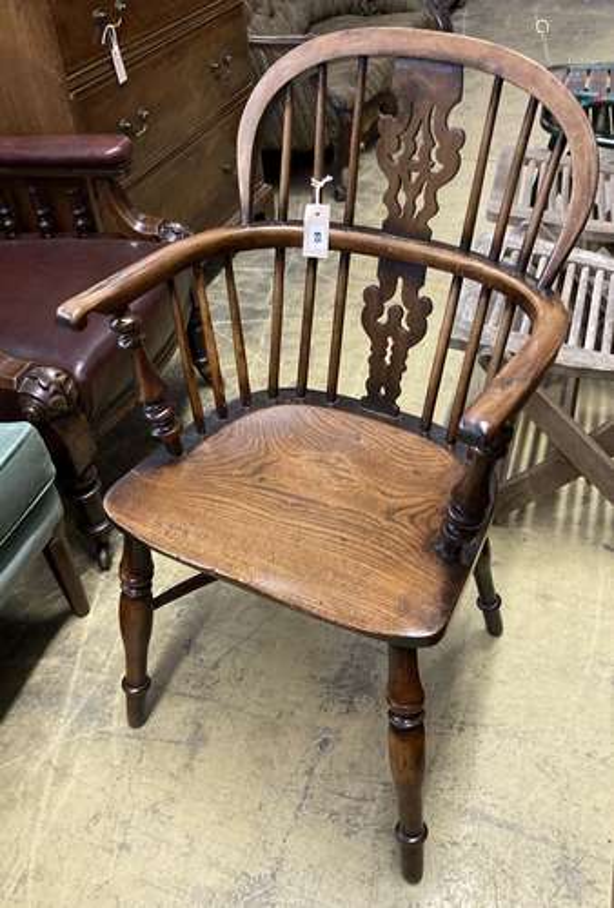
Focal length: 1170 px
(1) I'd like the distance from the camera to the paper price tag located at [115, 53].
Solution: 192.9 cm from the camera.
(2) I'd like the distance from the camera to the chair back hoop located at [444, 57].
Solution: 133.8 cm from the camera.
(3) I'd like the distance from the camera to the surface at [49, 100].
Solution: 186.7 cm from the camera.
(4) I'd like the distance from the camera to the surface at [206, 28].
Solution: 227.7 cm from the camera.
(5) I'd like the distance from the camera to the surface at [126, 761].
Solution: 157.4 cm from the camera.
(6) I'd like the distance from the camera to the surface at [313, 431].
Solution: 152.5 cm from the camera.
